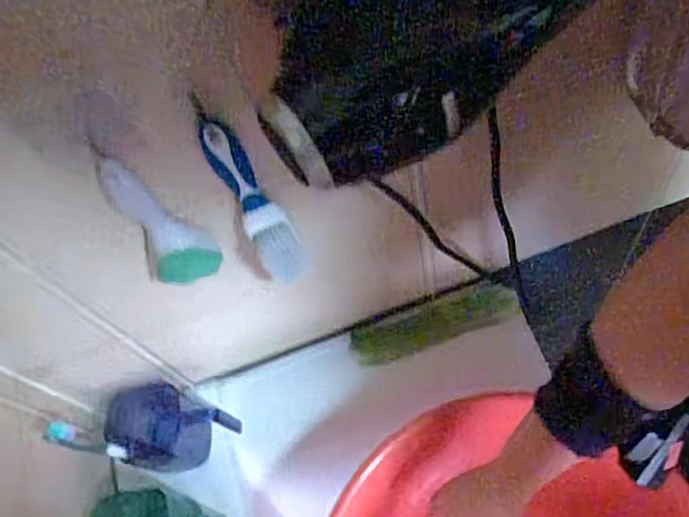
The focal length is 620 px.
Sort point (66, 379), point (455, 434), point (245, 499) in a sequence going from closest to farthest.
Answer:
1. point (455, 434)
2. point (66, 379)
3. point (245, 499)

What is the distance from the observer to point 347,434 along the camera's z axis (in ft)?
2.56

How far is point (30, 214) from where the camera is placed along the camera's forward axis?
46.0cm

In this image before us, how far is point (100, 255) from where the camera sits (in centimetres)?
52.8

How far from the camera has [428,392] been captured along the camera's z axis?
0.79 m

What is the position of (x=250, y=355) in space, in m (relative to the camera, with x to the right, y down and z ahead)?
(-0.106, 0.116, 0.759)

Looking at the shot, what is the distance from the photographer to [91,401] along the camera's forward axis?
0.71 metres

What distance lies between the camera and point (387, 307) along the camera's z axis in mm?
763

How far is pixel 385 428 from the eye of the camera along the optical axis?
31.02 inches

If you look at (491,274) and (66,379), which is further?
(491,274)

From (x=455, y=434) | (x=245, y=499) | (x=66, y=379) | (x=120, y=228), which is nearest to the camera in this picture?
(x=120, y=228)

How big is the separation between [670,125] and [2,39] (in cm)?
41.4

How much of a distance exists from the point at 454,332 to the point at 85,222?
0.45 metres

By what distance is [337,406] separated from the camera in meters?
0.78

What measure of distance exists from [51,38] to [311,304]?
0.44m

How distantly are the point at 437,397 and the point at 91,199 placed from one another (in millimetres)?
488

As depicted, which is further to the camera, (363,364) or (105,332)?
(363,364)

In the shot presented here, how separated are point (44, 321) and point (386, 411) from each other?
15.83 inches

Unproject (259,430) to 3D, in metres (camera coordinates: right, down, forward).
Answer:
(-0.096, 0.205, 0.758)

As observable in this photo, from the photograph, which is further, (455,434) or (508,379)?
(508,379)

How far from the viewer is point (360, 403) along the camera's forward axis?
78.0 centimetres

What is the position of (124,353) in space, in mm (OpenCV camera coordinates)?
(-213, 96, 658)

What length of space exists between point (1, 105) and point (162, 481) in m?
0.47
